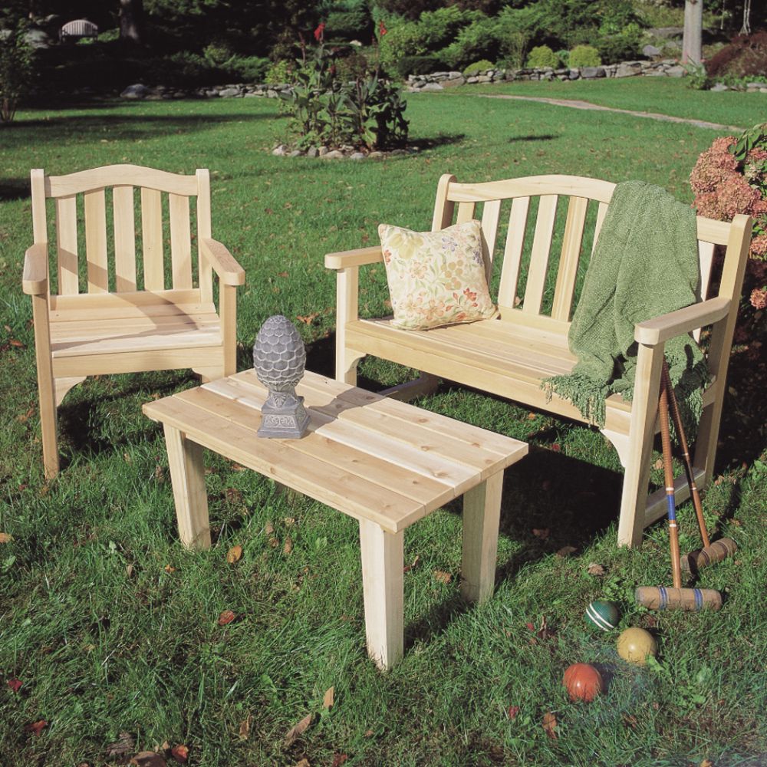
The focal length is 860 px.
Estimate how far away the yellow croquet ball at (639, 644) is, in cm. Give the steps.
Endpoints: (616, 646), (656, 646)
Real size ≈ 11.3 cm
Size in the image = 656 − 616 = 40 px
Distance = focal length × real size ÷ size in the image = 860 × 11.3 ÷ 40 = 242.9 cm
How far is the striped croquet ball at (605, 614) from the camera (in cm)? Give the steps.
Endpoints: (585, 615), (620, 615)
Real size ≈ 10.6 cm
Size in the image = 620 − 585 = 35 px
Distance = focal length × real size ÷ size in the image = 860 × 10.6 ÷ 35 = 260.5 cm
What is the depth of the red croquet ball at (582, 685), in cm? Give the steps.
Endpoints: (562, 682), (603, 682)
Real size ≈ 10.8 cm
Size in the image = 603 − 562 = 41 px
Distance = focal length × real size ÷ size in the image = 860 × 10.8 ÷ 41 = 226.5 cm
